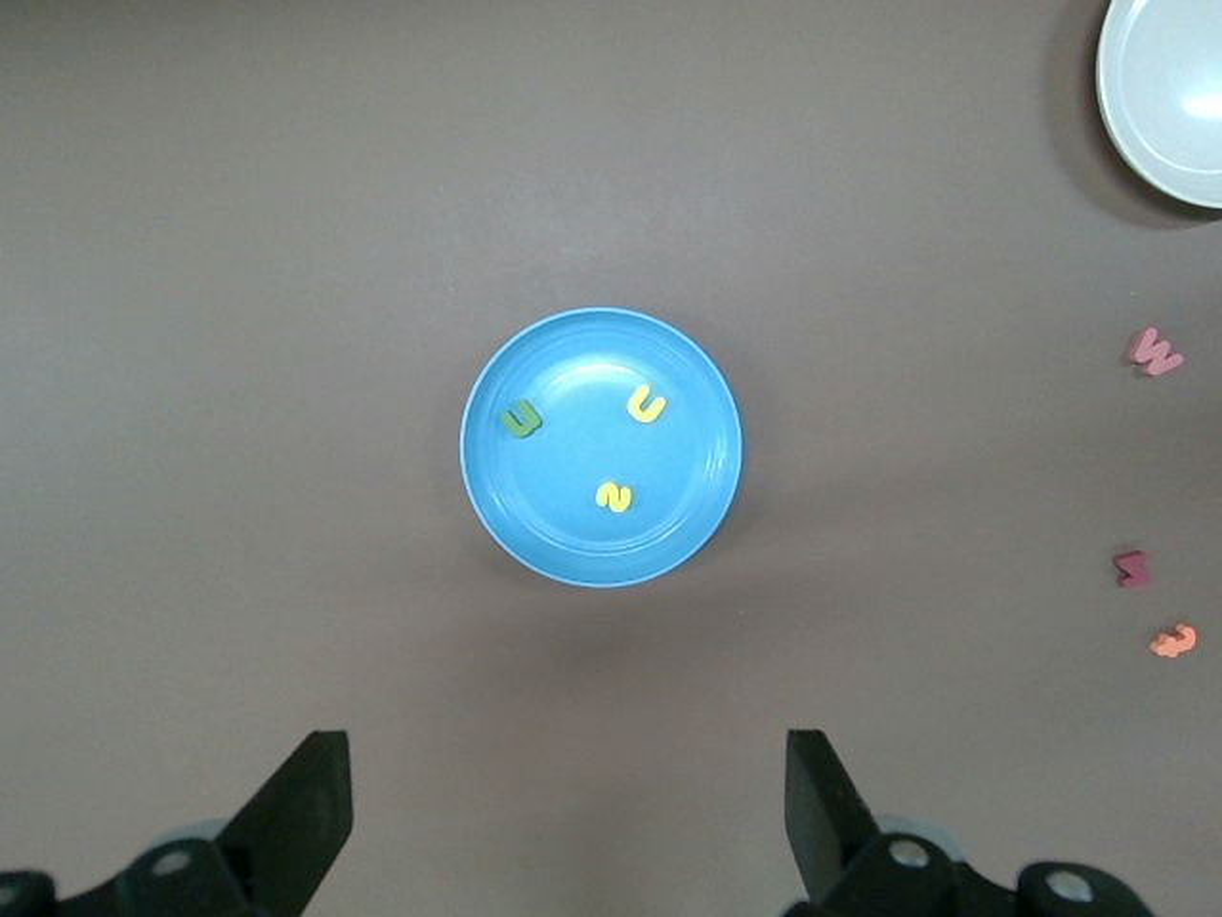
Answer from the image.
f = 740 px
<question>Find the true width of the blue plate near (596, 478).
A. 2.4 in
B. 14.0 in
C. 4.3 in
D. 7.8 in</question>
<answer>D</answer>
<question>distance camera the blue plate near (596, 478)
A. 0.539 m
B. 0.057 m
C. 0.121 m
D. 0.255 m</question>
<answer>A</answer>
